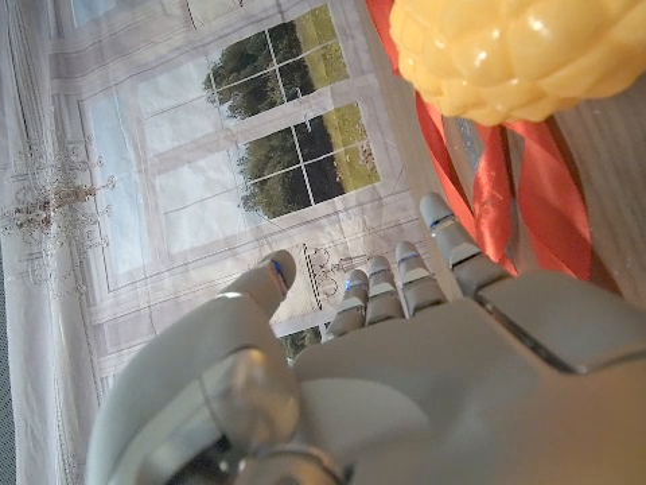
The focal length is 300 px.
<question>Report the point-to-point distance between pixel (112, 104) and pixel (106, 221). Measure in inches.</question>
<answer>about 9.2in</answer>
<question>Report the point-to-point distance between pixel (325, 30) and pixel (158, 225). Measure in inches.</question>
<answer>about 18.7in</answer>
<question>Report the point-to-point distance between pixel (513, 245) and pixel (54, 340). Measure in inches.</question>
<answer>about 30.5in</answer>
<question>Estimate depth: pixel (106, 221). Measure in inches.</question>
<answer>about 23.6in</answer>
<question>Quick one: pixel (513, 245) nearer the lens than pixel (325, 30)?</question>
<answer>yes</answer>
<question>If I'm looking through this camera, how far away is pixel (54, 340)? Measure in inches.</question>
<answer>about 22.5in</answer>
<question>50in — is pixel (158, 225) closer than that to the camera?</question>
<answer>yes</answer>
